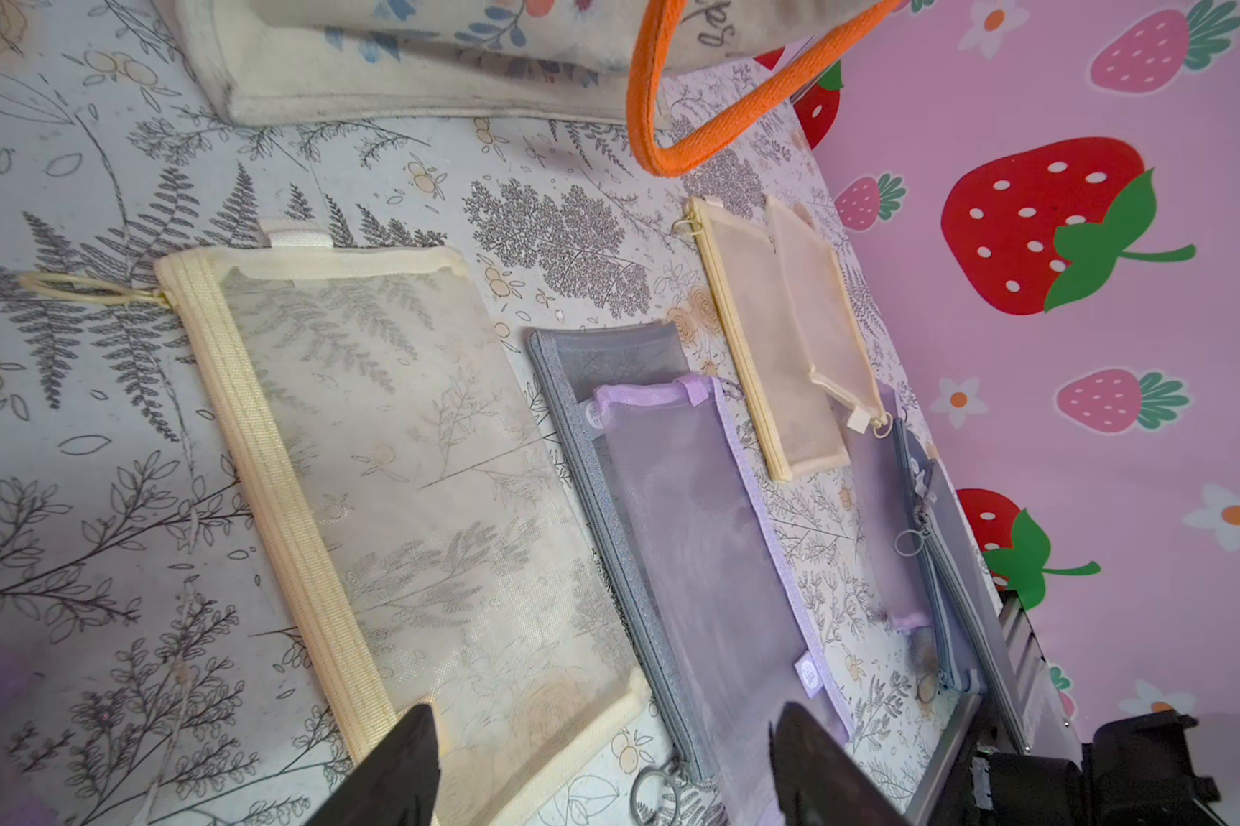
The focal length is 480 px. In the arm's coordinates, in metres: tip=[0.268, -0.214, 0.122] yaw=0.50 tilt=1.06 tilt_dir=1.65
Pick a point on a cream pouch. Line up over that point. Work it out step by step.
Cream pouch: at (401, 483)
Where the gripper would land: (433, 710)
Gap right in the picture ≈ -0.026 m
Gap up in the picture ≈ 0.078 m
Picture right, in the arm's axes = (cos(yaw), sin(yaw)) = (cos(0.50), sin(0.50)) = (0.878, 0.479)
Picture up, in the arm's axes = (-sin(yaw), cos(yaw)) = (-0.479, 0.878)
Move = gap right · picture right + gap up · picture up = -0.026 · (0.878, 0.479) + 0.078 · (-0.479, 0.878) = (-0.060, 0.056) m
New position = tip + move = (0.268, -0.214) + (-0.060, 0.056) = (0.208, -0.158) m
Distance to move = √((-0.060)² + 0.056²) = 0.082 m
Already lined up (within 0.02 m)? 0.082 ≥ 0.02, so no
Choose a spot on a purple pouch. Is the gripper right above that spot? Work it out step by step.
Purple pouch: at (693, 539)
Where the gripper would land: (433, 710)
Gap right in the picture ≈ 0.137 m
Gap up in the picture ≈ 0.081 m
Picture right, in the arm's axes = (cos(yaw), sin(yaw)) = (cos(0.50), sin(0.50)) = (0.878, 0.479)
Picture up, in the arm's axes = (-sin(yaw), cos(yaw)) = (-0.479, 0.878)
Move = gap right · picture right + gap up · picture up = 0.137 · (0.878, 0.479) + 0.081 · (-0.479, 0.878) = (0.081, 0.137) m
New position = tip + move = (0.268, -0.214) + (0.081, 0.137) = (0.349, -0.077) m
Distance to move = √(0.081² + 0.137²) = 0.159 m
Lined up (within 0.02 m)? 0.159 ≥ 0.02, so no
